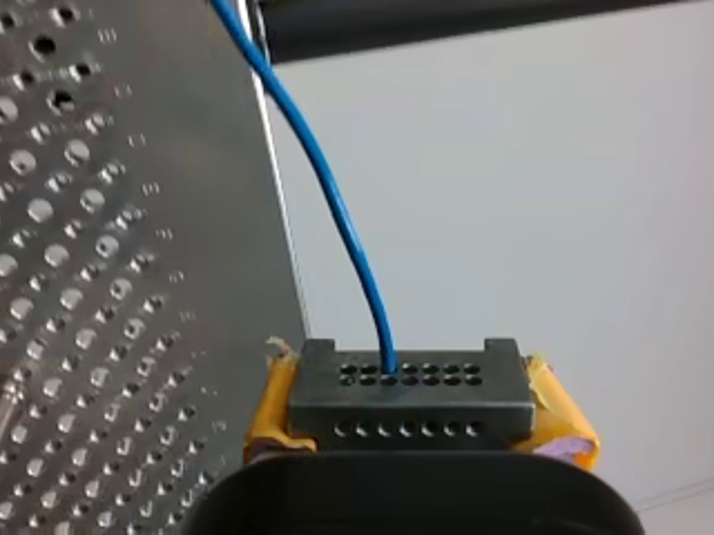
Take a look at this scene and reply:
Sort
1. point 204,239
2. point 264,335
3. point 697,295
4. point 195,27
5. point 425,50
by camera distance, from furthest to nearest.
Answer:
point 697,295 > point 425,50 > point 264,335 > point 204,239 > point 195,27

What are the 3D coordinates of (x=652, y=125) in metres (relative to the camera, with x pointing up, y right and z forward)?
(0.224, 0.467, 1.045)

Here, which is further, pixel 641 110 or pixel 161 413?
pixel 641 110

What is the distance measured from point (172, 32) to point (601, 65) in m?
0.866

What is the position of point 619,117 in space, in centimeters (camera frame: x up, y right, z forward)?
(23.3, 40.5, 102.6)

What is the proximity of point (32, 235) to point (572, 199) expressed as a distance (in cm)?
92.1

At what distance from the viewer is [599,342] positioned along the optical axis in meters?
1.191

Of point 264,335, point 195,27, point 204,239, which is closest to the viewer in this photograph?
point 195,27

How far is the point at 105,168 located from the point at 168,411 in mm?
117

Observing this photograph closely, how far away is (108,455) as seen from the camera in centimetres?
32.5

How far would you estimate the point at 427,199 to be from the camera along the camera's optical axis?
100.3cm

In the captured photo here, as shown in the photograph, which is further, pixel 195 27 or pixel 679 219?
pixel 679 219

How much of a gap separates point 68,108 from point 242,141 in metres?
0.065

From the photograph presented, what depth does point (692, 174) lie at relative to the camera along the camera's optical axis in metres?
1.098

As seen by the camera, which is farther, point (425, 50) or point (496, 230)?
point (496, 230)

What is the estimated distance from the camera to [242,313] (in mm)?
310

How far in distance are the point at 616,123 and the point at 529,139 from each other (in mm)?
148

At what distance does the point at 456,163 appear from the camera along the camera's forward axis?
991 mm

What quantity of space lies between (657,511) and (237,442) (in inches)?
50.52

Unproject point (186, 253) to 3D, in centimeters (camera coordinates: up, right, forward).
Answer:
(0.6, -7.3, 29.5)

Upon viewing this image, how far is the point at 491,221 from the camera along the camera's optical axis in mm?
1044

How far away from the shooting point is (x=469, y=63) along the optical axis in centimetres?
93.8

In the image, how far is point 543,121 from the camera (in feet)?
3.269
